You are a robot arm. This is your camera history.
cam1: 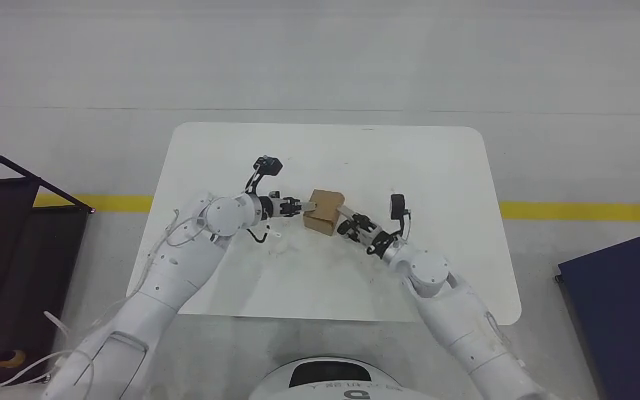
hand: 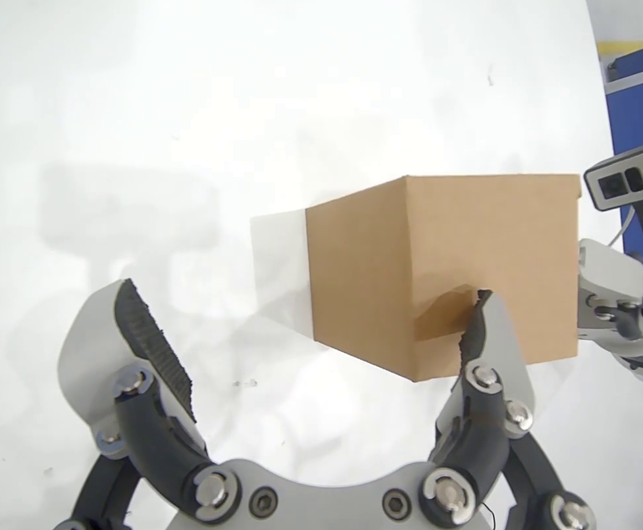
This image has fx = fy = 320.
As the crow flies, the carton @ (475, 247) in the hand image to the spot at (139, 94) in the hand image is 6in.
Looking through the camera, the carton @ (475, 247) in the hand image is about 5in away.
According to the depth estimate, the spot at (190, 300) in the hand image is 6in from the camera.
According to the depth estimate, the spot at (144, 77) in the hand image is 6in from the camera.
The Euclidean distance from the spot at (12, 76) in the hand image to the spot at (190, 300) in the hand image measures 4in.
